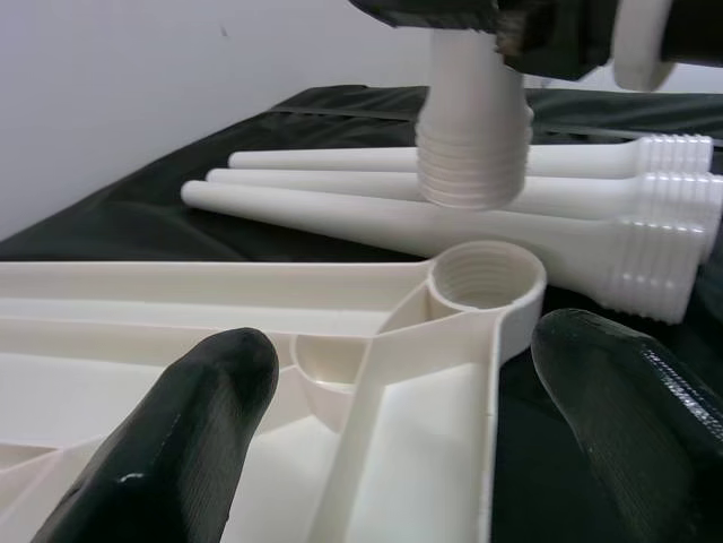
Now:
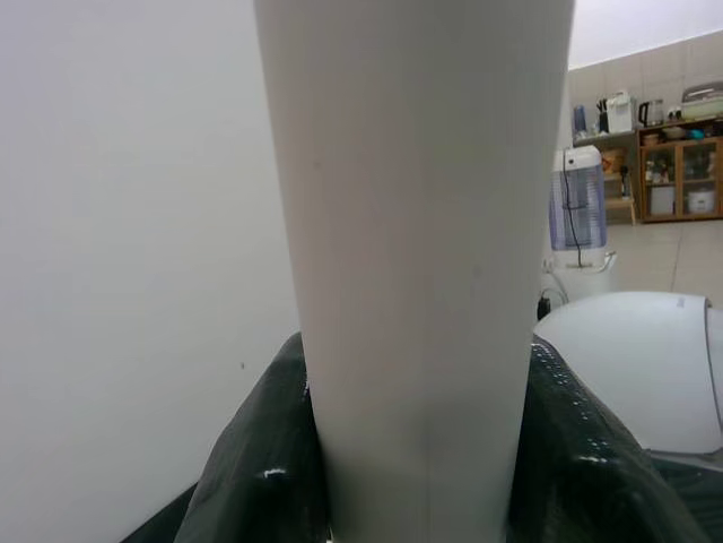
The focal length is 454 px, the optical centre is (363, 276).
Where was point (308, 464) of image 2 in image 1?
on the gripper
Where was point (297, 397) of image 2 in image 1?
on the gripper
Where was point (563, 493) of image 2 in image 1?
on the gripper
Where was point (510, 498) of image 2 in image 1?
on the gripper
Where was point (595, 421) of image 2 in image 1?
on the gripper
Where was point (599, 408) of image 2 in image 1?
on the gripper
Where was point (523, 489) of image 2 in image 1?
on the gripper
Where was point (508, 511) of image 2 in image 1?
on the gripper
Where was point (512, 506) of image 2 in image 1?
on the gripper
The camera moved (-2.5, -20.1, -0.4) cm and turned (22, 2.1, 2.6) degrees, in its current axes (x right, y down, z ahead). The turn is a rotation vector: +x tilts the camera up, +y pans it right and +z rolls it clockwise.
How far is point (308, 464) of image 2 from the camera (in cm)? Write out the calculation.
In image 1: it moves with the camera, so can't triangulate
Depth ≈ 6.0 cm
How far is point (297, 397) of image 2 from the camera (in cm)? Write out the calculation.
In image 1: it moves with the camera, so can't triangulate
Depth ≈ 6.7 cm
